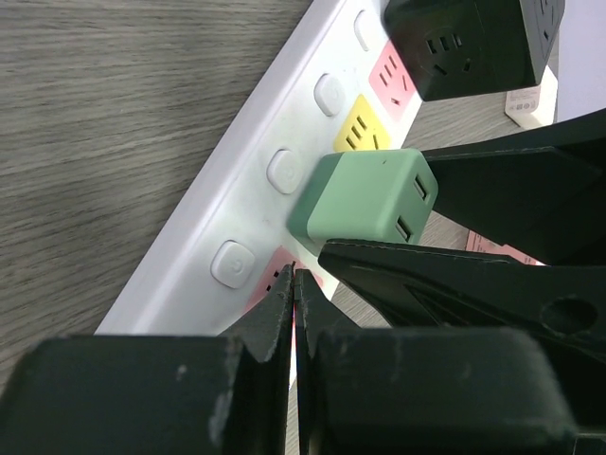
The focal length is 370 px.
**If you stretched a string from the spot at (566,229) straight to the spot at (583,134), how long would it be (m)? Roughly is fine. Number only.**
0.04

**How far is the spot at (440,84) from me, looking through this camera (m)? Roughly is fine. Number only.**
0.20

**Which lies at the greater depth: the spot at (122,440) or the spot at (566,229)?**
spot at (566,229)

